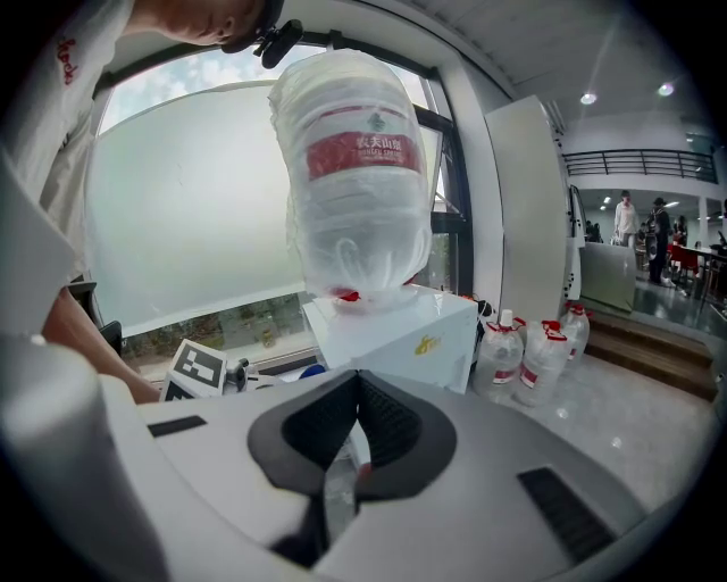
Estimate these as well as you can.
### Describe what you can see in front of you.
Beyond your gripper's dark jaws, a large plastic-covered water bottle with a red label sits upside down on a white dispenser beside a window. More bottles stand on the floor to the right, near wooden steps. A person in a white top leans in at the left, and other people are in the background on the right.

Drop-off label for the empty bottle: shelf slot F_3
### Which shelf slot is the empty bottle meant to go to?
Shelf slot F_3

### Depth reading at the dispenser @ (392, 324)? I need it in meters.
0.250 m.

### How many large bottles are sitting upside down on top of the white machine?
There is one large bottle upside down on it.

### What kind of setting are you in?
Indoors, by a window in an office-like space

